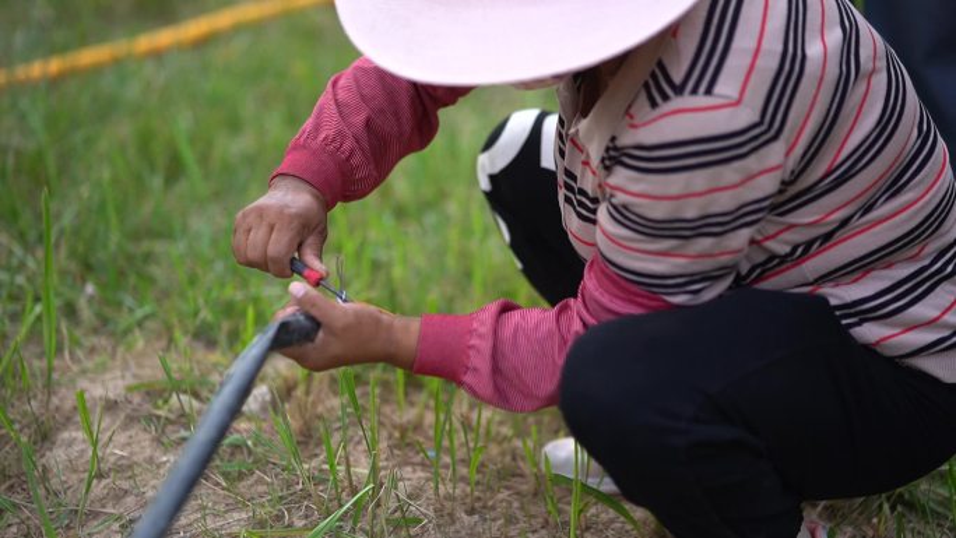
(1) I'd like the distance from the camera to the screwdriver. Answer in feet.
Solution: about 5.5 ft
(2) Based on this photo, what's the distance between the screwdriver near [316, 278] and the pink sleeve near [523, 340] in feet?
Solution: about 0.7 ft
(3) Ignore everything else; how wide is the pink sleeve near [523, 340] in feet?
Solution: about 0.3 ft
